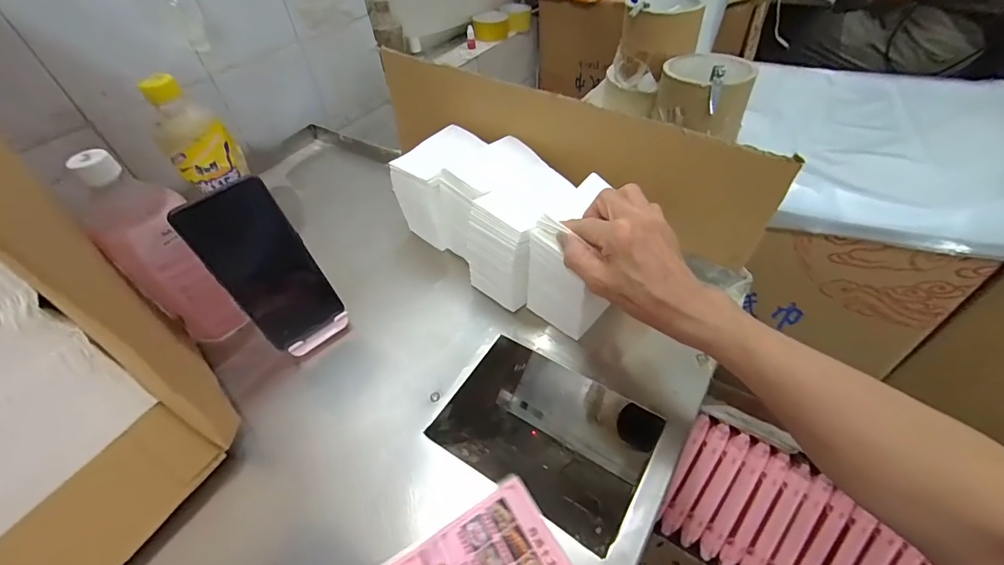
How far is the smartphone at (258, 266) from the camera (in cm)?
40.0
